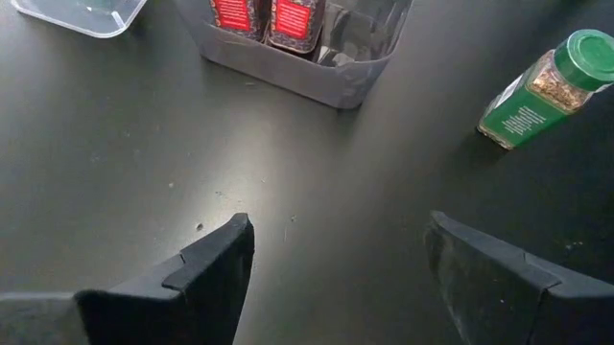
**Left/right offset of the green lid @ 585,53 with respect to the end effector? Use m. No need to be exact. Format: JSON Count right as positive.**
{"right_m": 0.19}

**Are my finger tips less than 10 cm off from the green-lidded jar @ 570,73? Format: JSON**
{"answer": false}

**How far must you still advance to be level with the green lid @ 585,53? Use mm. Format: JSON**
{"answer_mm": 144}

